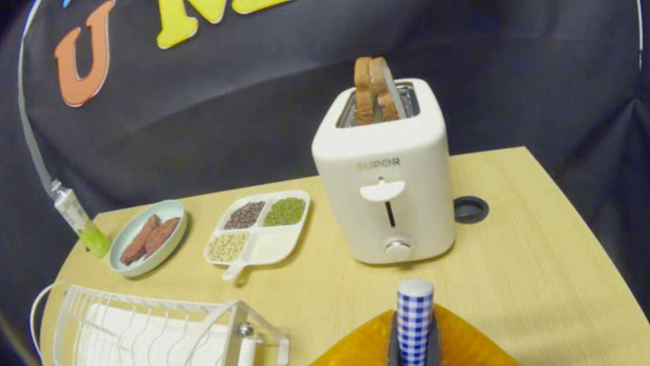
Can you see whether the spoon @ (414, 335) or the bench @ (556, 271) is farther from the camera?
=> It's the bench.
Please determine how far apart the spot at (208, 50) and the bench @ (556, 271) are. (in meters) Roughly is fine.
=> Close to 0.67m.
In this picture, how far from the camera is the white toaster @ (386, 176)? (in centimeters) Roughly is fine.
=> 24cm, roughly.
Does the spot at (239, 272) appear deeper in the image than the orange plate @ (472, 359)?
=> yes
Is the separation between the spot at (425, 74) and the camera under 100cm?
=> yes
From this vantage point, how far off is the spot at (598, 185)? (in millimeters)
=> The camera is 519mm from the spot at (598, 185).
